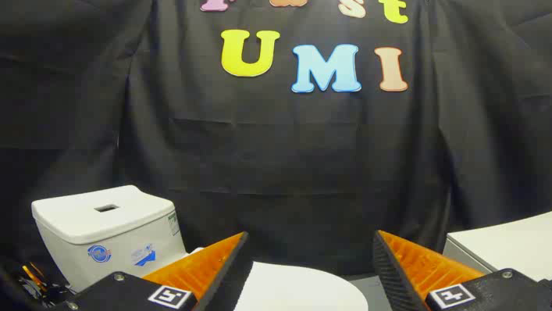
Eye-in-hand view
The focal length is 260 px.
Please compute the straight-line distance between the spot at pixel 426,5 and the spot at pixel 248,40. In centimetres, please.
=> 123.0 cm
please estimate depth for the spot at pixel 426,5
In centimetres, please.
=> 120.5 cm
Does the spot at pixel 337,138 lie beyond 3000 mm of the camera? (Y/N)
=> N
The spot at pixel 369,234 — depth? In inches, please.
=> 48.4 in
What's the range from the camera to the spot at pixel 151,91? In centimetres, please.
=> 116.1 cm
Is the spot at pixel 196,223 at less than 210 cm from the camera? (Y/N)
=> Y
